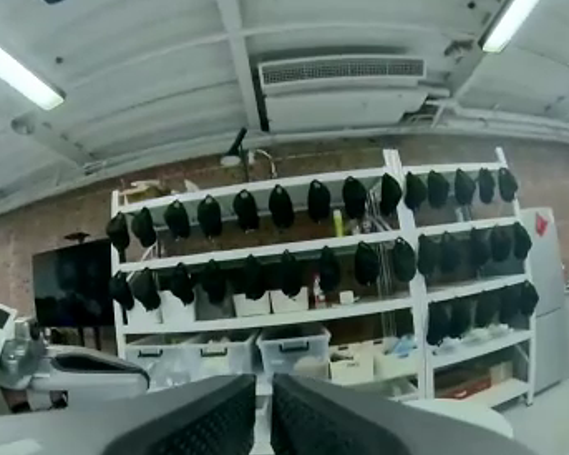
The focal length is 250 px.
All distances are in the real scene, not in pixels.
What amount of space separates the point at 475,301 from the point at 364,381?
0.899 metres

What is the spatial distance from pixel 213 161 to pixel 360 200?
1.503 m

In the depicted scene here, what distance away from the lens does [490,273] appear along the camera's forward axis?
5.838 feet

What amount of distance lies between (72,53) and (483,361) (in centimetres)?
384.1

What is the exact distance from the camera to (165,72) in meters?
1.665

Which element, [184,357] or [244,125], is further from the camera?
[244,125]

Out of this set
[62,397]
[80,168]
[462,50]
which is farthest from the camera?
[80,168]

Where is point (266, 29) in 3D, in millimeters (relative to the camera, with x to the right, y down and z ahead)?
(-92, -1179, 1290)

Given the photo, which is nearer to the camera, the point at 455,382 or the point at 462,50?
the point at 462,50

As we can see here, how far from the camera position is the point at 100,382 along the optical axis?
155 mm

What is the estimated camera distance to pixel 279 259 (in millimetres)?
1611

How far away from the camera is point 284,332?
1.570 m

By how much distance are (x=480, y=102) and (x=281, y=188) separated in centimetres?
261.5

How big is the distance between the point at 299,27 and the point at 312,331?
187.3 centimetres

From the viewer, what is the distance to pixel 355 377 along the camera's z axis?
47.95 inches

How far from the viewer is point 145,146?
2.457 metres

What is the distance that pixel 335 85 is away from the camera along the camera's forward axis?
5.849 ft

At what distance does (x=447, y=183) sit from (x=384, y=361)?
1159 millimetres

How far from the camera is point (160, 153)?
7.231 feet

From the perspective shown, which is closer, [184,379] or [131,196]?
[184,379]

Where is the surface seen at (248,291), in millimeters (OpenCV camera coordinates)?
(-215, 378, 1432)

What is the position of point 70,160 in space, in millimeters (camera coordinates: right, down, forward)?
(-2196, -750, 2067)

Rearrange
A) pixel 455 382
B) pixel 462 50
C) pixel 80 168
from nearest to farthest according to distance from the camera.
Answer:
pixel 462 50 < pixel 455 382 < pixel 80 168
